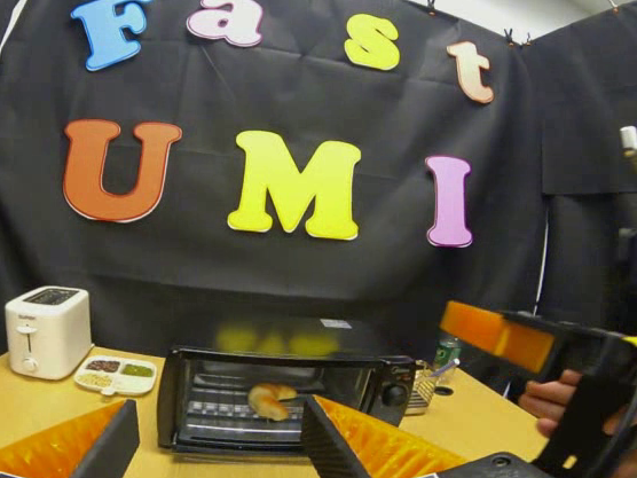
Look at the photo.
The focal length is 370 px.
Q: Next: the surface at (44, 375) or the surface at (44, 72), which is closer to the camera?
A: the surface at (44, 375)
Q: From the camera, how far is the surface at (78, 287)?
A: 0.747 meters
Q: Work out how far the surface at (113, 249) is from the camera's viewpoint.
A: 0.772 meters
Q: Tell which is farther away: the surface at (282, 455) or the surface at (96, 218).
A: the surface at (96, 218)
